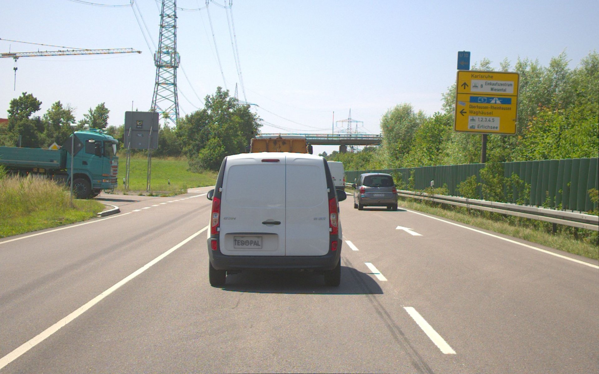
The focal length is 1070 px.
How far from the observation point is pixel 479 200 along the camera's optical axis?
36.1 metres

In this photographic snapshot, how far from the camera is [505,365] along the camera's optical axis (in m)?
8.59

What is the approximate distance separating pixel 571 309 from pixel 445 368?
4.28 meters

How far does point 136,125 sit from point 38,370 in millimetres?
65814

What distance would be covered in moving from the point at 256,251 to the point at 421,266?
16.6 feet

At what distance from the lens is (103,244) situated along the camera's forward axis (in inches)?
878

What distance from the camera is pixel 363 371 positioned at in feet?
27.3

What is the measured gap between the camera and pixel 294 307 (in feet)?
39.6

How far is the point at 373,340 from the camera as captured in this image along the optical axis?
9644 millimetres

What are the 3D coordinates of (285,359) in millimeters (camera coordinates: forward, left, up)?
(8811, 97, -1446)

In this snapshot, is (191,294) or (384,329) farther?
(191,294)

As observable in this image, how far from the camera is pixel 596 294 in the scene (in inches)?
549

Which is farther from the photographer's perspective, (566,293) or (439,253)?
(439,253)

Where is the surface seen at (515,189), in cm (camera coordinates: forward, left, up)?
(3190, -652, -19)

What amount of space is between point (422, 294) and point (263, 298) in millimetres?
2038

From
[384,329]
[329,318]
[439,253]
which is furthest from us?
[439,253]

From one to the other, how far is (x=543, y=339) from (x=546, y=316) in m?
1.70

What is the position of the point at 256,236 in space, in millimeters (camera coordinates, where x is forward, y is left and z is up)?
(13412, 519, -667)

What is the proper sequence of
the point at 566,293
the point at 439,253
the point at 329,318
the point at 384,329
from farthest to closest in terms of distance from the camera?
the point at 439,253, the point at 566,293, the point at 329,318, the point at 384,329

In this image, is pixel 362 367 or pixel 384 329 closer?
pixel 362 367

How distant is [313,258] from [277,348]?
4167 mm

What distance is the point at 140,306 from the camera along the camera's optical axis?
1213cm

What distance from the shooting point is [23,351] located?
9.03 m
